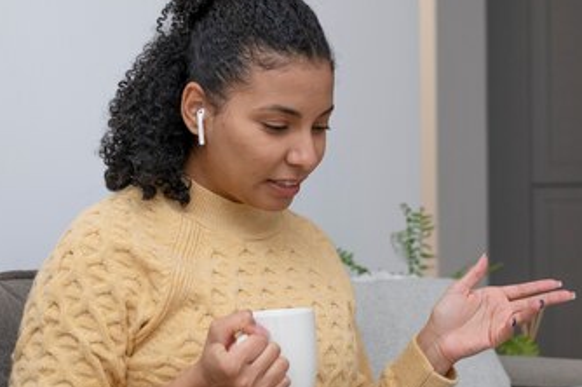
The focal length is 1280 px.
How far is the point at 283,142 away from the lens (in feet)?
4.45

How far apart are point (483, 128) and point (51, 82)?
2.82 meters

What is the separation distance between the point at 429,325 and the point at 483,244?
10.2ft

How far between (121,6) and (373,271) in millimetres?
1075

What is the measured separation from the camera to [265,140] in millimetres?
1350

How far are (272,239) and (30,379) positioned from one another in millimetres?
350

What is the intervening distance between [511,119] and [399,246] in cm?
196

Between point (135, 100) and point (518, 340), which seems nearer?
point (135, 100)

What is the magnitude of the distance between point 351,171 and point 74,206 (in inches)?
38.4

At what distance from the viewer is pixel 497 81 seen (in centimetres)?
493

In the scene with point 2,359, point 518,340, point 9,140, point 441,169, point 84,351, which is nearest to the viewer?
point 84,351

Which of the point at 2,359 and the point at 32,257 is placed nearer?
the point at 2,359

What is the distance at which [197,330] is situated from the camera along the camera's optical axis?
1.31 m

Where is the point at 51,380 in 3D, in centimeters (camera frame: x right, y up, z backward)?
(-23, -18, -122)

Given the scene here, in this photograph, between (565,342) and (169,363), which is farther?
(565,342)

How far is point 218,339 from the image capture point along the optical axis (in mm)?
1127

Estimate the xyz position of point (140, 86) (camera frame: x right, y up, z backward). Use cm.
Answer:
(-17, 12, -144)

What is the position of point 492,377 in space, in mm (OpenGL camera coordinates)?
(324, -295, -2048)

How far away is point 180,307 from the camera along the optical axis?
52.1 inches

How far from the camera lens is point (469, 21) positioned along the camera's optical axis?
443 cm

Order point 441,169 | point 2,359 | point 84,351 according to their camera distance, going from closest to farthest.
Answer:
point 84,351 → point 2,359 → point 441,169

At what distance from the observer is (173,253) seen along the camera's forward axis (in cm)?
135

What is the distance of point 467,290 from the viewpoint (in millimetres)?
1431
